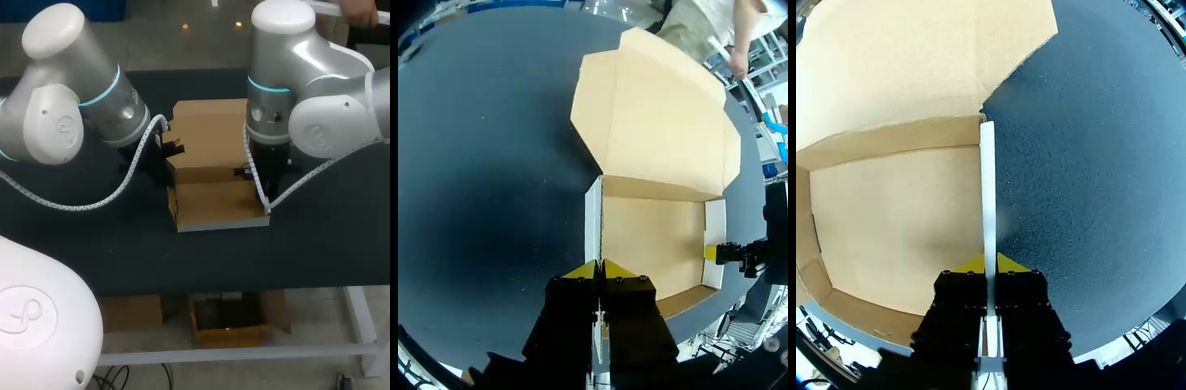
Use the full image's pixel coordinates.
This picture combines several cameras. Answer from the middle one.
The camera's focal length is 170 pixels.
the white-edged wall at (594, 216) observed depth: 133 mm
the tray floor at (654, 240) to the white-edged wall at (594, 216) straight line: 105 mm
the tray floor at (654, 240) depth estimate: 195 mm
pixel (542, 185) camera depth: 162 mm
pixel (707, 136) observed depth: 167 mm
